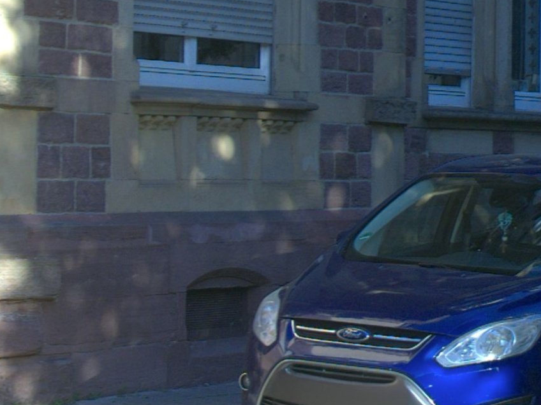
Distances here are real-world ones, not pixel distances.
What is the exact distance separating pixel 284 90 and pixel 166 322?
7.18ft

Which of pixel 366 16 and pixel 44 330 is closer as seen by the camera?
pixel 44 330

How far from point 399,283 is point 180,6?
355 cm

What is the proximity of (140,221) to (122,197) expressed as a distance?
25 cm

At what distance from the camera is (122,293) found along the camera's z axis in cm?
1306

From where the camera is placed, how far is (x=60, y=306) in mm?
12503

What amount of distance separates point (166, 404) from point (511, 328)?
3.44 metres

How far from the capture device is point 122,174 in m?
13.1

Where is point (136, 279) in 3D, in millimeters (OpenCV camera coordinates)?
(-803, 456, 13170)

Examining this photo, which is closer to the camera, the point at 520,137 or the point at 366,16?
the point at 366,16

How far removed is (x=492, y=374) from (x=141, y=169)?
3.64m

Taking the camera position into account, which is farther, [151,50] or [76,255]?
[151,50]

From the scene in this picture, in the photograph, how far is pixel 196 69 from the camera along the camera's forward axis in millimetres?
14091

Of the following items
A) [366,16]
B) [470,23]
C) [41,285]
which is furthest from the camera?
[470,23]

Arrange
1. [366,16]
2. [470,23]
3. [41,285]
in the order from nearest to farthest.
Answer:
[41,285] → [366,16] → [470,23]

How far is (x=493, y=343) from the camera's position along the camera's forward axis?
10.3 m

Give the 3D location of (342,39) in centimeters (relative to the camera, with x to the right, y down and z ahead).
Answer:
(49, -112, 1501)

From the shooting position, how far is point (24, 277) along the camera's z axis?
12.3m

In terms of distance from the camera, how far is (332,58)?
14930 mm

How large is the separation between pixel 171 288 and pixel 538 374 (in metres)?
3.71

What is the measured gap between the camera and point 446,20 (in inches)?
668

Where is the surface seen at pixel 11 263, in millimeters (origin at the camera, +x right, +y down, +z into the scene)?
(-1444, 337, 12285)

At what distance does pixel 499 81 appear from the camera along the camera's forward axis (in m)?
17.5
